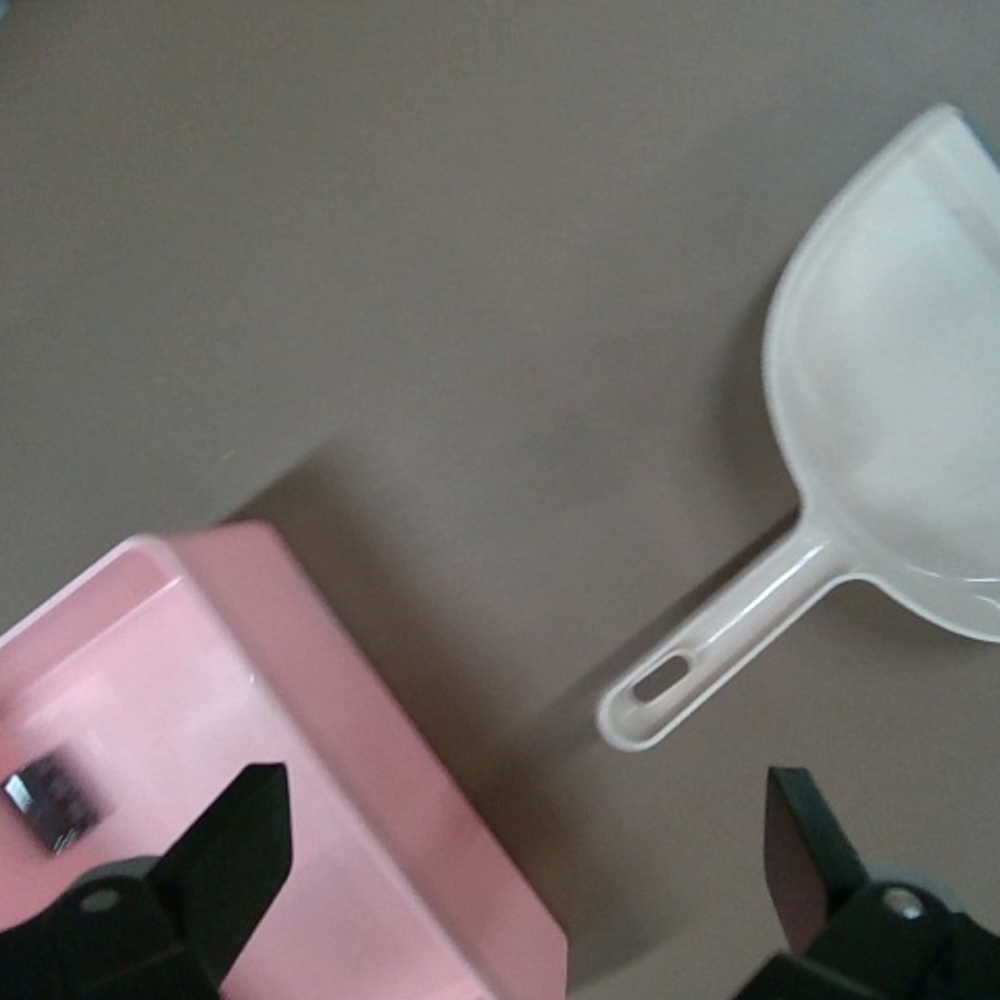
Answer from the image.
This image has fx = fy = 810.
Find the depth of the bin at x=219, y=690. Answer in millimeters.
Answer: 452
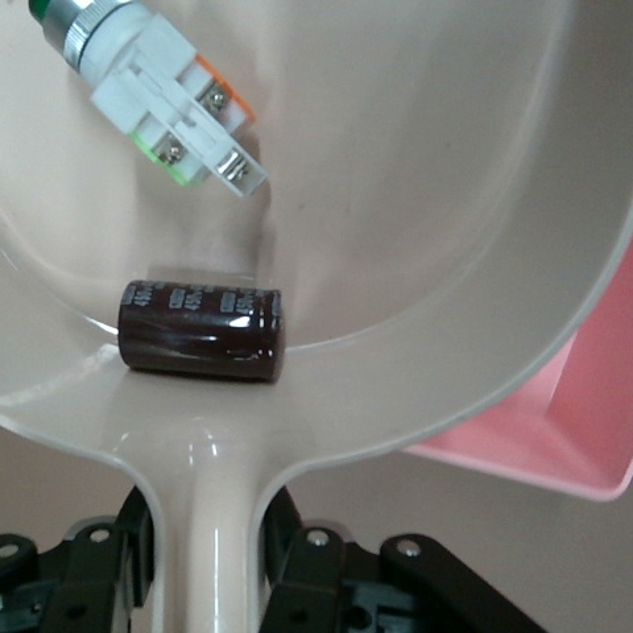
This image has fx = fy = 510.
Find the depth of the dark block at x=199, y=331. Answer in millimeters.
Answer: 168
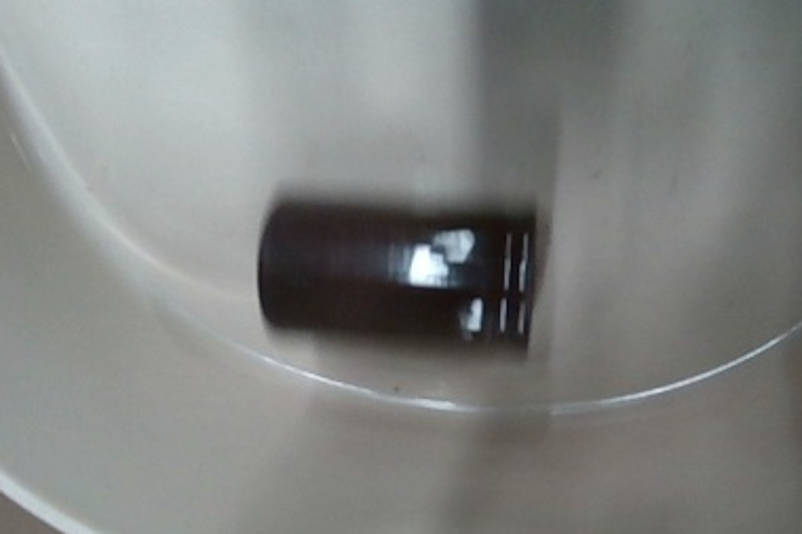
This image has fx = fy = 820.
Find the depth of the small dark block at x=397, y=273. Answer in millimeters.
Answer: 181
